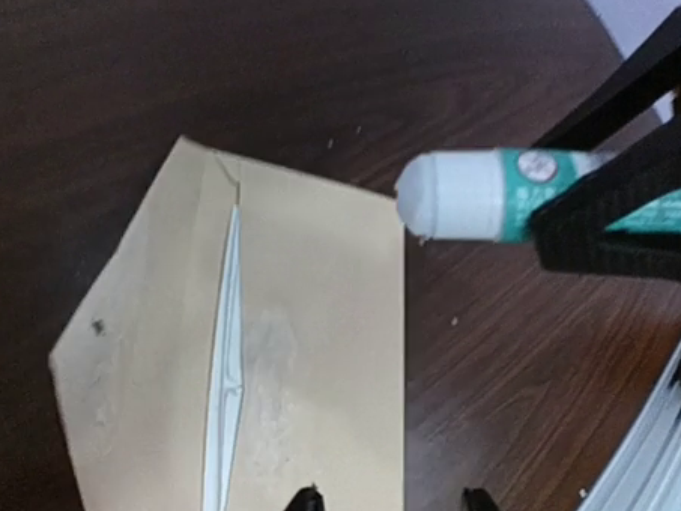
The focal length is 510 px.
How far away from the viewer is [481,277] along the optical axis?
294 millimetres

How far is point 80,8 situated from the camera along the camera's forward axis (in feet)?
0.742

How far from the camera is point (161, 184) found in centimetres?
22.3

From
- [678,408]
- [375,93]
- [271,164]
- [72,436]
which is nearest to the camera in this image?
[72,436]

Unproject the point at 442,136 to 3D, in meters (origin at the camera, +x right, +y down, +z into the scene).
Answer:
(0.065, -0.077, 0.314)

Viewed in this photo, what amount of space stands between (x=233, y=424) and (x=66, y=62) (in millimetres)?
190

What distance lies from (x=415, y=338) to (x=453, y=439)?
0.192 ft

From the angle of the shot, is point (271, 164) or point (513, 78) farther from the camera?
point (513, 78)

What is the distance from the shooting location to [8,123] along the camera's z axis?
196mm

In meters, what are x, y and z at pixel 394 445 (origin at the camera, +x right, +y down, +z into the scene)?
(0.025, 0.093, 0.235)

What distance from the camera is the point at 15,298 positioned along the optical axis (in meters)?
0.180

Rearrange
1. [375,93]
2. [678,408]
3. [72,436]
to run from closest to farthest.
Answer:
1. [72,436]
2. [375,93]
3. [678,408]

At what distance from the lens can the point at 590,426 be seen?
301 millimetres

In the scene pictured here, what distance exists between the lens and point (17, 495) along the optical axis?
0.517 ft

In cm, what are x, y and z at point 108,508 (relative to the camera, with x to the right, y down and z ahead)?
(-9.4, 10.0, 17.1)

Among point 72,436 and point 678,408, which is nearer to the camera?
point 72,436

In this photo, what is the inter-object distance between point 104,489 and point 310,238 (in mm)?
150

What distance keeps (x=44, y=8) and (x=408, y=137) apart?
22.4 centimetres

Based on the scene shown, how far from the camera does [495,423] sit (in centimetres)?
26.7

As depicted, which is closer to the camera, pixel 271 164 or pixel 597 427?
pixel 271 164

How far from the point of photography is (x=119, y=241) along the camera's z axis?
0.207 m

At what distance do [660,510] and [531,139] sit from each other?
316 mm

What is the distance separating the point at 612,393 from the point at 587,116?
0.927 ft
